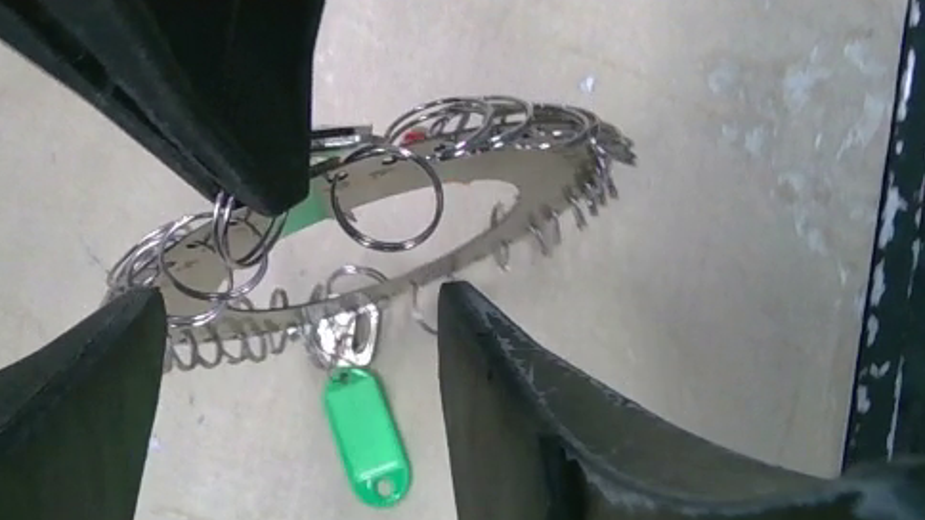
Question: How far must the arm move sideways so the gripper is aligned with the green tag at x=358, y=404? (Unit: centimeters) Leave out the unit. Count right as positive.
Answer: +1.2

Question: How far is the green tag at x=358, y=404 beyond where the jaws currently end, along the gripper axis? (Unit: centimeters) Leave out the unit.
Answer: 4.9

